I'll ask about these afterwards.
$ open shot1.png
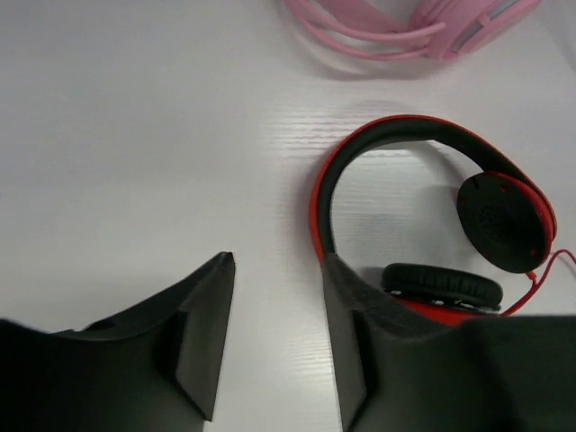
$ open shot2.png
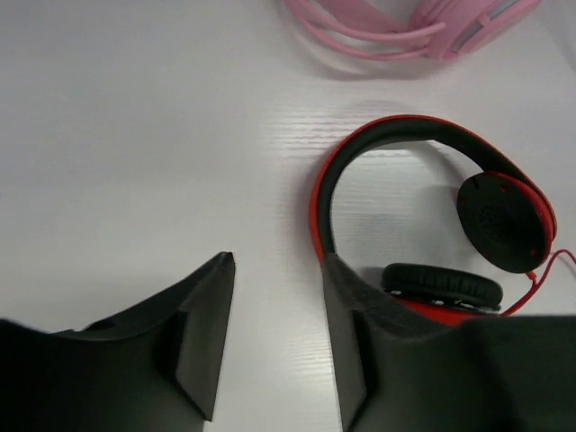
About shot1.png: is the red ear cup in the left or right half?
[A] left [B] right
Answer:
B
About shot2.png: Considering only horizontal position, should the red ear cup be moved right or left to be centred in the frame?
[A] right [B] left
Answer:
B
